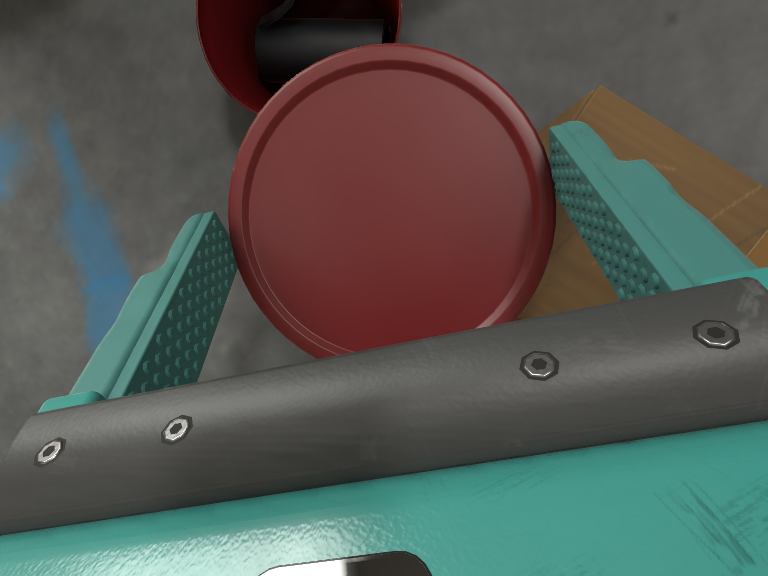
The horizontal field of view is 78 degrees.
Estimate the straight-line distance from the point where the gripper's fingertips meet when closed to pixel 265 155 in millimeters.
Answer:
39

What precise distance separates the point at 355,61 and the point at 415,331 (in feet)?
0.280

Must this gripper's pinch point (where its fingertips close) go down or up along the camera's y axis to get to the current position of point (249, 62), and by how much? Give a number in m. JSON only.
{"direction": "up", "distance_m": 0.102}

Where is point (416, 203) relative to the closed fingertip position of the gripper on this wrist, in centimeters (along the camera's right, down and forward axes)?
(1.1, 0.2, -0.2)

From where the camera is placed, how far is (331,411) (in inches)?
2.45

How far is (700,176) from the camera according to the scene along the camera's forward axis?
171 mm

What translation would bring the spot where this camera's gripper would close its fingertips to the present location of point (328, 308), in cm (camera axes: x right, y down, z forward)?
(-1.8, 3.5, 0.7)

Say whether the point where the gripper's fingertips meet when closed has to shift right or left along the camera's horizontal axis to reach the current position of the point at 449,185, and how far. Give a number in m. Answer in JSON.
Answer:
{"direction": "right", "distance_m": 0.021}

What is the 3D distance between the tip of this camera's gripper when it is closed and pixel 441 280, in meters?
0.033

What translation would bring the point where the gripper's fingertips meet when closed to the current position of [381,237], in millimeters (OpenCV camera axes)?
(0, 12, 1)

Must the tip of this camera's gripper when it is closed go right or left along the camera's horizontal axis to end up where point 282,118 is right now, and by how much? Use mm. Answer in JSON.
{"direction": "left", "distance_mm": 31}

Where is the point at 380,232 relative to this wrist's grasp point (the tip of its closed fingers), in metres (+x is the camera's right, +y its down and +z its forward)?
(0.000, 0.011, 0.001)

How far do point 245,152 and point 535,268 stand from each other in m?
0.098

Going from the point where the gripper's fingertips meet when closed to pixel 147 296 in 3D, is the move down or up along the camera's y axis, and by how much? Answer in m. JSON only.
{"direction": "down", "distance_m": 0.031}

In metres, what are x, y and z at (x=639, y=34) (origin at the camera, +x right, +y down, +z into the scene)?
(0.147, -0.146, 0.272)

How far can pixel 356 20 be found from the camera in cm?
25.9

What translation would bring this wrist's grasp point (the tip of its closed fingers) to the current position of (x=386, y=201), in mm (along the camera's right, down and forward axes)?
(2, 1, -1)

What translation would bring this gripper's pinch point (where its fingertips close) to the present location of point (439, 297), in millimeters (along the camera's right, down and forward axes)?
(19, 32, 2)

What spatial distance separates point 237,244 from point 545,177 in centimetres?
9.9

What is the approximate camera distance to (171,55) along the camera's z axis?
306 millimetres
